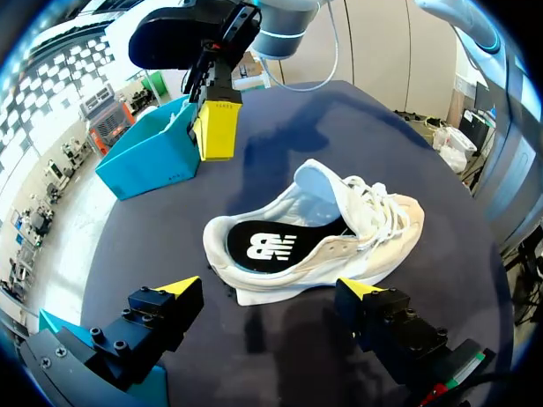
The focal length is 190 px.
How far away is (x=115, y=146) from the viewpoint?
43.0cm

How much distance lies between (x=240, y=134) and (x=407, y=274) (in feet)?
1.732

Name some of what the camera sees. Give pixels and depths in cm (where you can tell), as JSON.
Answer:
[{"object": "tongue", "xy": [321, 183]}, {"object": "insole", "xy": [271, 248], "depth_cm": 18.5}, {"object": "shoe", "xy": [316, 232], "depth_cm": 20.3}]

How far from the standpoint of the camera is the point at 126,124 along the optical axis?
7.014 ft

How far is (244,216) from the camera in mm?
204

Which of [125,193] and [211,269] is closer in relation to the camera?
[211,269]

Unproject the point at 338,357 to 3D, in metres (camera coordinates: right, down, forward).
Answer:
(0.081, 0.181, 0.154)

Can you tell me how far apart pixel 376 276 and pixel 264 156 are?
0.340m

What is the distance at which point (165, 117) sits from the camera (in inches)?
24.18

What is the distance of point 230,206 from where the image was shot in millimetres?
341

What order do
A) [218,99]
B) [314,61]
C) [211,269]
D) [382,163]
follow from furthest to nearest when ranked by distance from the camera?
[314,61], [382,163], [211,269], [218,99]

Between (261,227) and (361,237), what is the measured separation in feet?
0.335

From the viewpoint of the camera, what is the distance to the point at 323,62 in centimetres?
157.6

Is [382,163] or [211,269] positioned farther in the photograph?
[382,163]

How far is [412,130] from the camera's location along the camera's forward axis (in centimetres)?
41.3

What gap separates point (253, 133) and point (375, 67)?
2.106m

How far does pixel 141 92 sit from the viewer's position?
464.1cm

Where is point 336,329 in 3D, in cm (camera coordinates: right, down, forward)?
(7.9, 15.2, 17.8)
